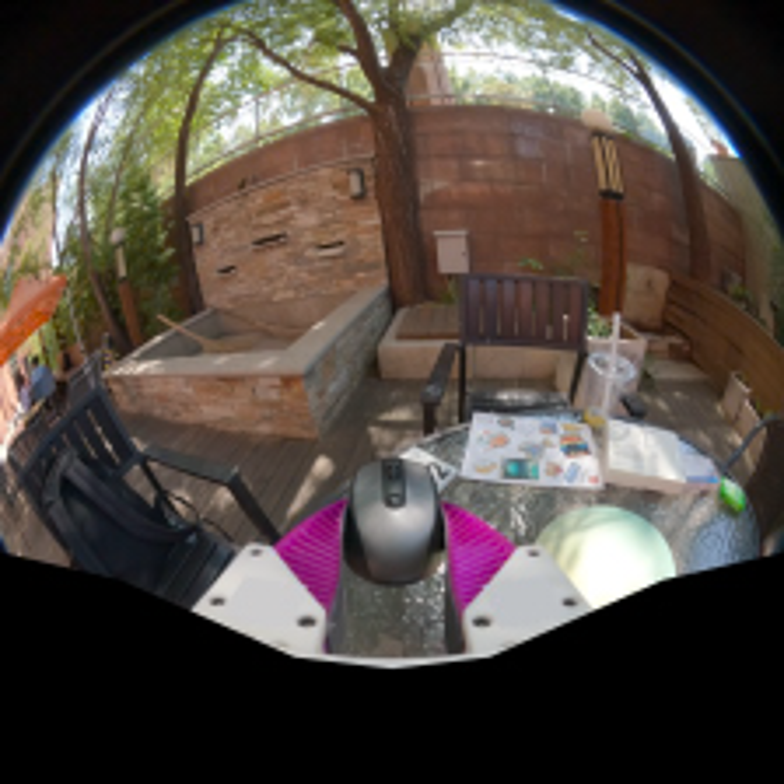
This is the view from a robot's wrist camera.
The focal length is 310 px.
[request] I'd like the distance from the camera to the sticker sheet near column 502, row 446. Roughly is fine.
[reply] Estimated at 17 in.
